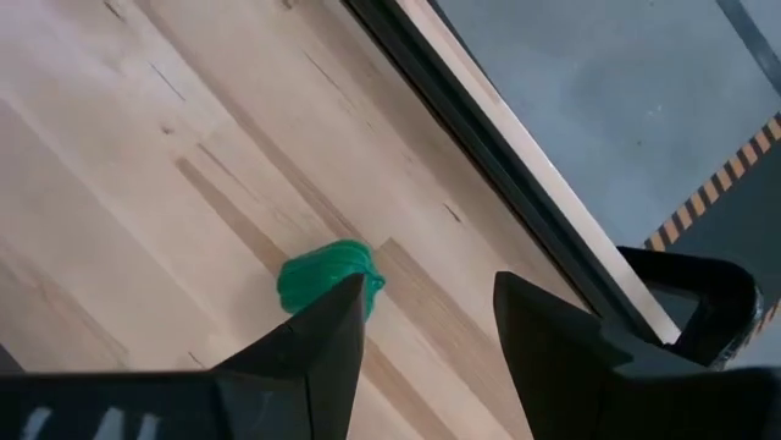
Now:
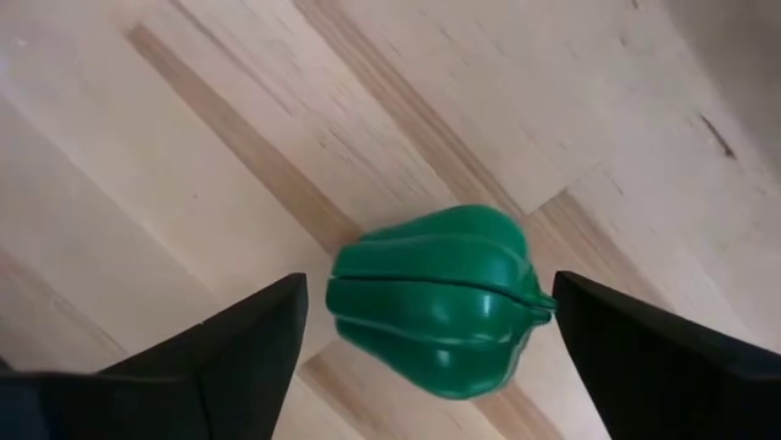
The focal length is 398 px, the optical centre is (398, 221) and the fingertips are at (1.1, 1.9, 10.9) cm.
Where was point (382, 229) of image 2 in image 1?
[300, 255]
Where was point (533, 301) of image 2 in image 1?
[375, 274]
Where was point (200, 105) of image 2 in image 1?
[211, 198]
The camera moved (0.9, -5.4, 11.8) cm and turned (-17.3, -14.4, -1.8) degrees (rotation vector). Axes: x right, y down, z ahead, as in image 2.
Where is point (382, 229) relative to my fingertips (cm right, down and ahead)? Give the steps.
In image 1: (300, 255)
Lens distortion: small
With the camera's turn undone = (300, 255) rotated by (17.3, 14.4, 1.8) degrees = (403, 132)
Shift in y = 132 - 229 = -97 px
Pixels from centre = 132 - 221 = -89 px
Depth = (focal length * move down - pixels from centre * move ahead) / shift = (398 * (-5.4) - (-89) * 11.8) / (-97) = (-2149.2 - (-1050.2)) / (-97) = -1099 / (-97) = 11.3 cm
Right of the camera = (x - centre x) * depth / focal length = (382 - 398) * 11.3 / 398 = -0.5 cm
Down from the camera = (y - centre y) * depth / focal length = (229 - 221) * 11.3 / 398 = 0.2 cm
Offset = (right, down, depth) - fingertips = (-0.5, 0.2, 11.3) - (1.1, 1.9, 10.9) = (-1.6, -1.7, 0.4) cm
Between the fingers? maybe
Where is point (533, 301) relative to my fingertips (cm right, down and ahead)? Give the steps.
In image 1: (375, 274)
Lens distortion: small
With the camera's turn undone = (375, 274) rotated by (17.3, 14.4, 1.8) degrees = (477, 153)
Shift in y = 153 - 301 = -148 px
Pixels from centre = 153 - 221 = -68 px
Depth = (focal length * move down - pixels from centre * move ahead) / shift = (398 * (-5.4) - (-68) * 11.8) / (-148) = (-2149.2 - (-802.4)) / (-148) = -1346.8 / (-148) = 9.1 cm
Right of the camera = (x - centre x) * depth / focal length = (533 - 398) * 9.1 / 398 = 3.1 cm
Down from the camera = (y - centre y) * depth / focal length = (301 - 221) * 9.1 / 398 = 1.8 cm
Offset = (right, down, depth) - fingertips = (3.1, 1.8, 9.1) - (1.1, 1.9, 10.9) = (2.0, -0.1, -1.8) cm
Between the fingers? maybe
